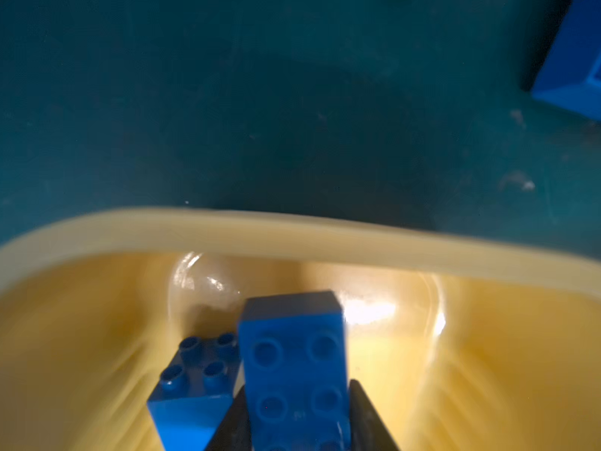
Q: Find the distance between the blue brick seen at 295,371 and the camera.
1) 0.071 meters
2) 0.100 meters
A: 1
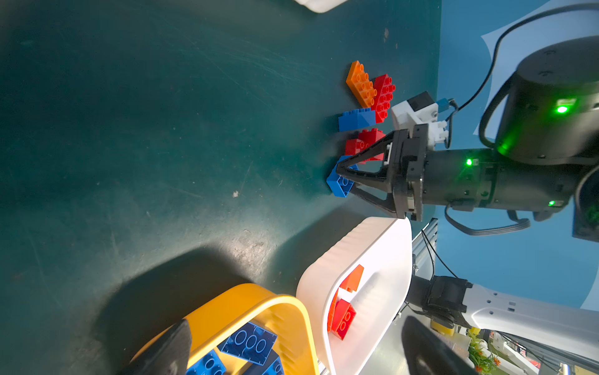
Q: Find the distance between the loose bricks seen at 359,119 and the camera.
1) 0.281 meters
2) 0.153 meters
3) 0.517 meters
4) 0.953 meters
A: 1
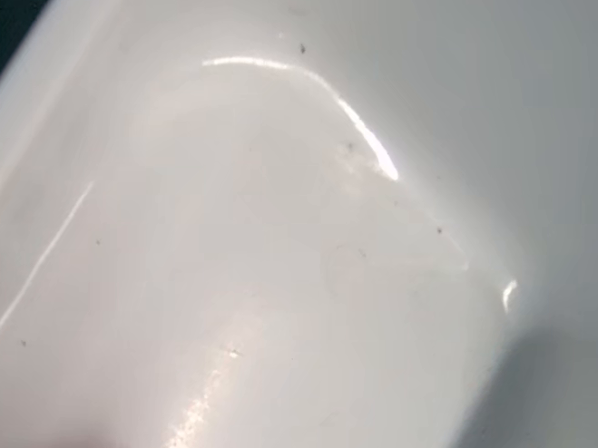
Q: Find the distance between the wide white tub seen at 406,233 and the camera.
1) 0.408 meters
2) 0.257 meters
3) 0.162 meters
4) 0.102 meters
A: 3
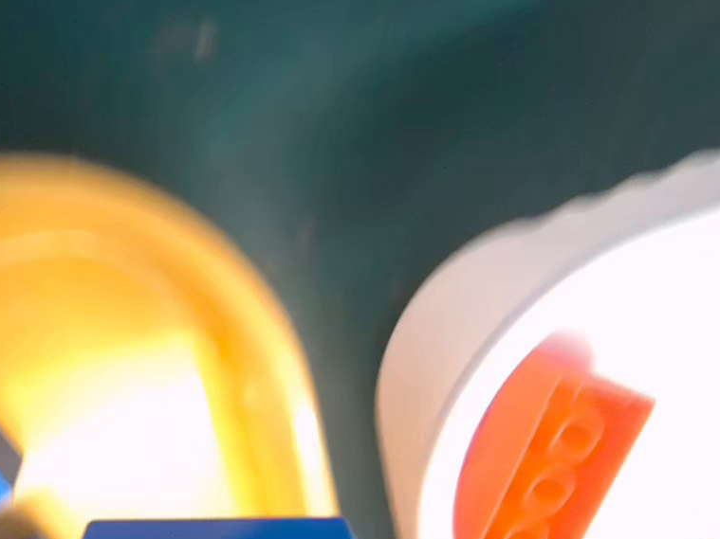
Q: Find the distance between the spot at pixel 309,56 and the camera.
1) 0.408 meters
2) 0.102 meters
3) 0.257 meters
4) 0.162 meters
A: 4
